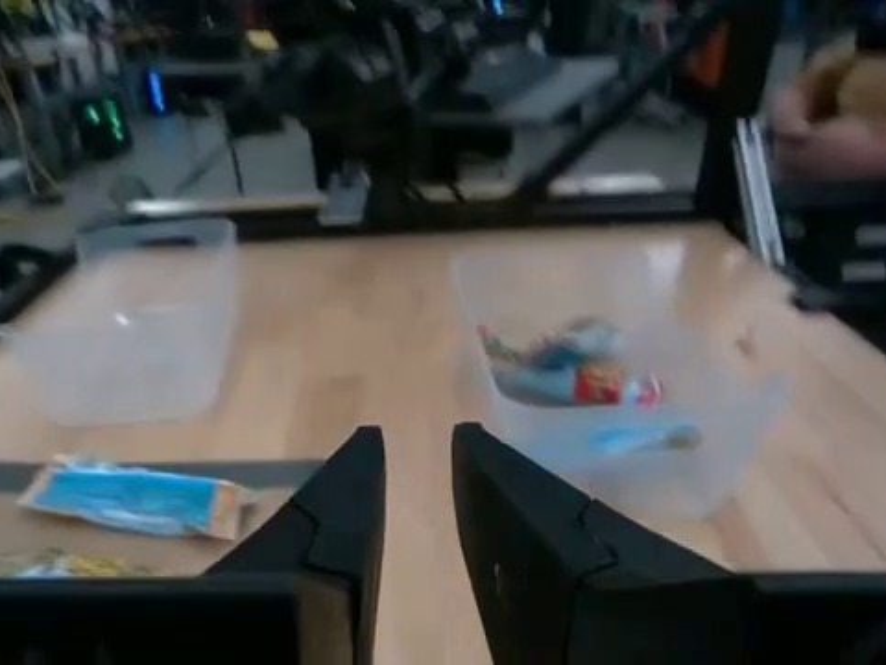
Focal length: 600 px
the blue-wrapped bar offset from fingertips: Left by 14cm, down by 15cm, forward by 19cm.
